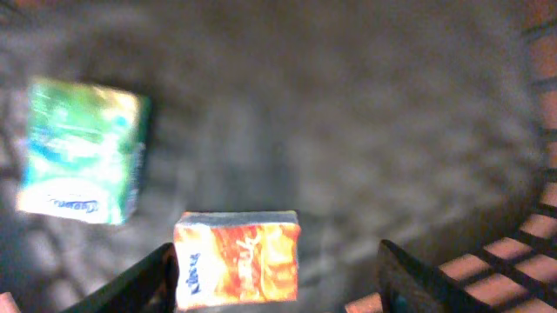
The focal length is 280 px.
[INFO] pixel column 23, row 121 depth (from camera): 16.6 centimeters
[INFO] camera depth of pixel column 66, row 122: 14.1 centimeters
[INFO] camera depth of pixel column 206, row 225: 16.7 centimeters
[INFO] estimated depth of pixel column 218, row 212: 18.9 centimeters
